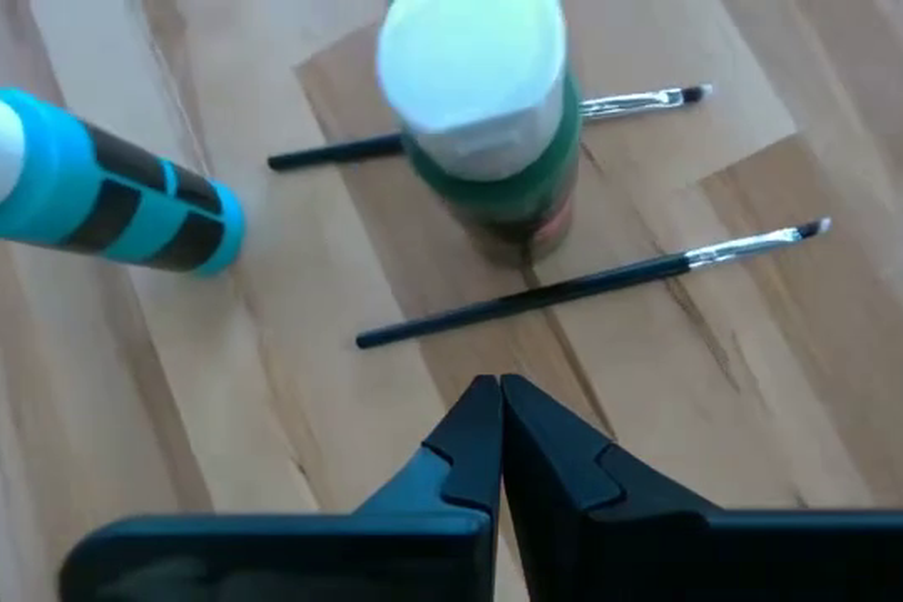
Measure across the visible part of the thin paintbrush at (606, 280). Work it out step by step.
Real span ~ 14.5 cm
Edge pixels: (357, 340), (829, 228)
Span in the image = sqrt((829 - 357)**2 + (340 - 228)**2) = 485 px
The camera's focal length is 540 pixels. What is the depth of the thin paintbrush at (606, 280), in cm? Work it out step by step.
Distance = focal length * real span / span in the image = 540 * 14.5 / 485 = 16.1 cm
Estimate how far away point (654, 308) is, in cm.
16.2
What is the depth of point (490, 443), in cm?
7.4
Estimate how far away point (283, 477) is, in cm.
18.1
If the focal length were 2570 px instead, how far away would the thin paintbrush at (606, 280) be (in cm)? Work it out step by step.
Distance = focal length * real span / span in the image = 2570 * 14.5 / 485 = 76.8 cm
